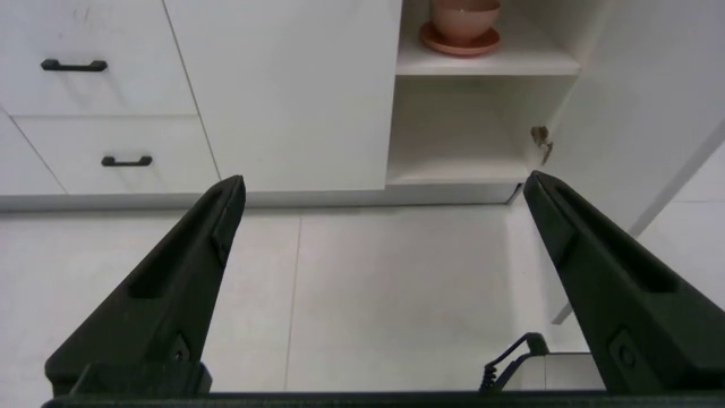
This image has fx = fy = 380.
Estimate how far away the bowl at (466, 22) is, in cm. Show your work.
True span ≈ 12.0 cm
Endpoints: (433, 22), (493, 22)
Apparent span = 493 − 433 = 60 px
Distance = focal length × true span / apparent span = 380 × 12.0 / 60 = 76.0 cm
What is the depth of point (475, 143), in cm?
101.9
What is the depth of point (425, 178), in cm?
93.3
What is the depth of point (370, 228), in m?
0.963
